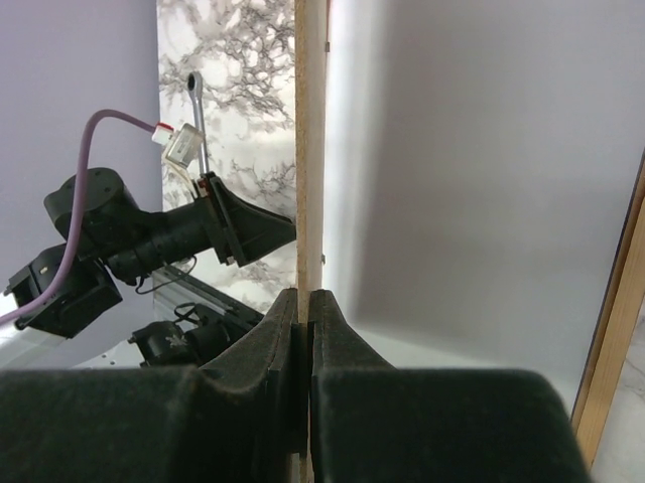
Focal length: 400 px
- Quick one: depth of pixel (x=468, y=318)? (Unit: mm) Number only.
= 365
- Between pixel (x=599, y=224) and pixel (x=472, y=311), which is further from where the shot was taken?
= pixel (x=472, y=311)
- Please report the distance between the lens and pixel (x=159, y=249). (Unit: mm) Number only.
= 419
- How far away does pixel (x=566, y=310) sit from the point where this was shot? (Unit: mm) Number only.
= 307
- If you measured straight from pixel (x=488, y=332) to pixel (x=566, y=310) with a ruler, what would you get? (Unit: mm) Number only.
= 69
